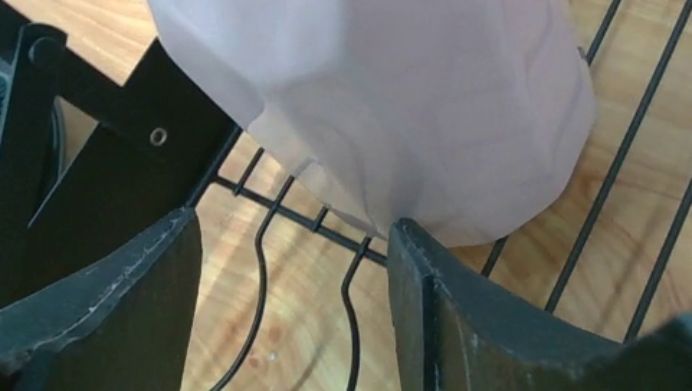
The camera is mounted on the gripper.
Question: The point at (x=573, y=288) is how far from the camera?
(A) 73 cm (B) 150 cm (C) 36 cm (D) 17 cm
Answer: (D) 17 cm

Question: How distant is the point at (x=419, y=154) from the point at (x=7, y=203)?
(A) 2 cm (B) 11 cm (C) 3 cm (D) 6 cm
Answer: (B) 11 cm

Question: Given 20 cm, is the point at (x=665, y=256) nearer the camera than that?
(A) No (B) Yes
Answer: (B) Yes

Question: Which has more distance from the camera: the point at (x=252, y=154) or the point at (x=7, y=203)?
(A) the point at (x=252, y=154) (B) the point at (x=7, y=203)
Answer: (A) the point at (x=252, y=154)

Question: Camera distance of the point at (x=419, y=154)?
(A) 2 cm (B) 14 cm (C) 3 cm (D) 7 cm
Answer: (B) 14 cm

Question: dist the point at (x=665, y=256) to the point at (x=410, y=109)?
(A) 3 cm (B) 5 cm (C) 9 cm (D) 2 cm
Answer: (C) 9 cm

